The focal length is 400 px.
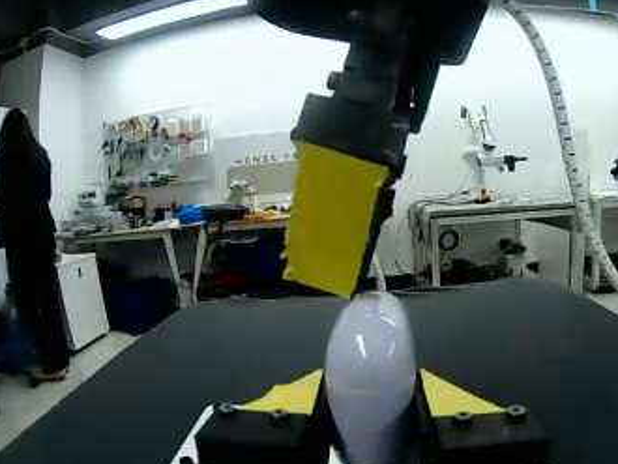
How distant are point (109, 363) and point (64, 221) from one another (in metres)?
3.291

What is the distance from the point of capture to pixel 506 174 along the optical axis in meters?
2.798

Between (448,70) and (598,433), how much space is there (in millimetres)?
3109

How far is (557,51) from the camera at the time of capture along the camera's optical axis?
2.641 meters

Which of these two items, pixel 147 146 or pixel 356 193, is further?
pixel 147 146

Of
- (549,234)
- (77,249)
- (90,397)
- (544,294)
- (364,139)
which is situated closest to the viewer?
(364,139)

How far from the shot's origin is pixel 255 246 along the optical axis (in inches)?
110.58

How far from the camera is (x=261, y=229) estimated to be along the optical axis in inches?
114.89

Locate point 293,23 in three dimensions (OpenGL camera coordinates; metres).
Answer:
(-0.011, 0.099, -0.171)

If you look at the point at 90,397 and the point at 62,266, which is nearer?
the point at 90,397

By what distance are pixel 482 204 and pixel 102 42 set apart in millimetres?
3811

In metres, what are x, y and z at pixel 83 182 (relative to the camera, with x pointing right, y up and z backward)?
(-2.253, 0.466, -3.432)

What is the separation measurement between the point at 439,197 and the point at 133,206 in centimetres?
256.8

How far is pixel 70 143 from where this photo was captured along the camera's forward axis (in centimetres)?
325.2

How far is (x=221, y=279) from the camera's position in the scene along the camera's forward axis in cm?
283.7

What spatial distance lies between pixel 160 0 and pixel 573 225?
3.615 meters

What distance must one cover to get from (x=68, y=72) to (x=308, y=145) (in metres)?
4.231

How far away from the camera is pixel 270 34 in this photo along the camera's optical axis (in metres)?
3.075

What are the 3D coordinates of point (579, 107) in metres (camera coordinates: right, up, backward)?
(2.235, 1.069, -2.636)

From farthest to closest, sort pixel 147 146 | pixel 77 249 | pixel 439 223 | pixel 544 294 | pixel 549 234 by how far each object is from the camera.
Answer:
pixel 147 146
pixel 77 249
pixel 549 234
pixel 439 223
pixel 544 294

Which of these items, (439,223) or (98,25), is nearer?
(439,223)

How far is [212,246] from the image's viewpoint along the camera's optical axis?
2.842 metres

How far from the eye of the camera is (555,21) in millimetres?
2625
